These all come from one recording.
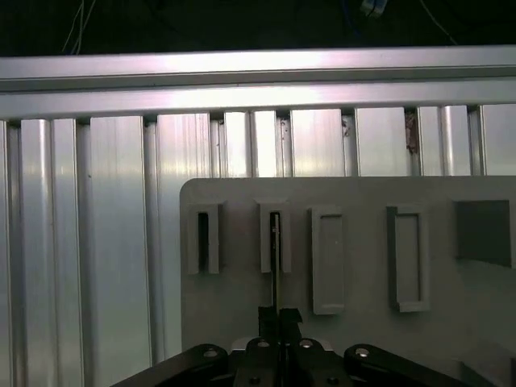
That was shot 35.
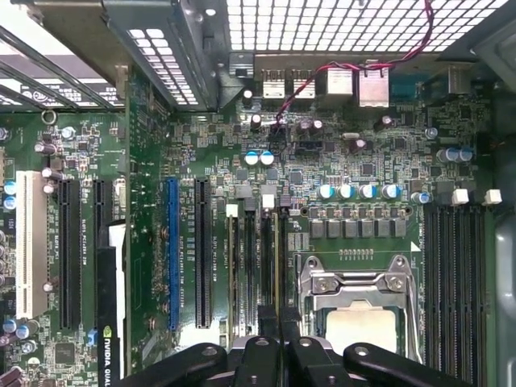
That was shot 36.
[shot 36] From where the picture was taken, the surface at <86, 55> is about 4.7 inches away.
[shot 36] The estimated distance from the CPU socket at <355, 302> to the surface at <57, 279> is 7.2 inches.
